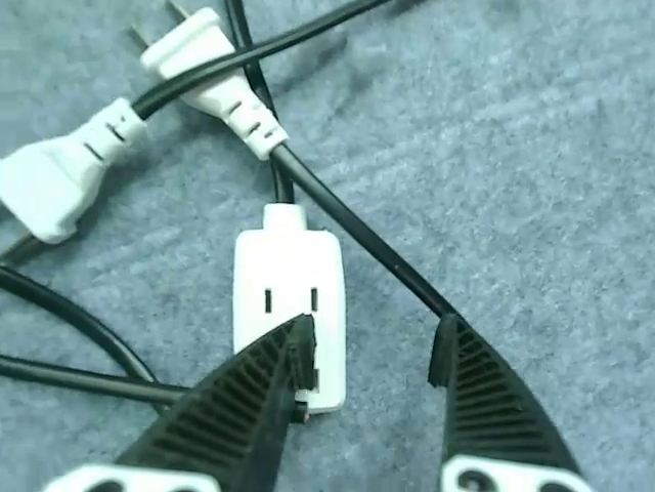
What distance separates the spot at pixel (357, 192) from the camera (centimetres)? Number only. 14.3
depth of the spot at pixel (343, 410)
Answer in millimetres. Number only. 146
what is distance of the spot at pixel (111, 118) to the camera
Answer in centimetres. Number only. 11.9
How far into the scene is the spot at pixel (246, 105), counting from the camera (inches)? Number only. 4.9
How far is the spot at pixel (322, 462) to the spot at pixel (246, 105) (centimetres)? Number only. 11.0
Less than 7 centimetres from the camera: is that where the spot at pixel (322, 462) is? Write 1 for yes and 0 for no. 0
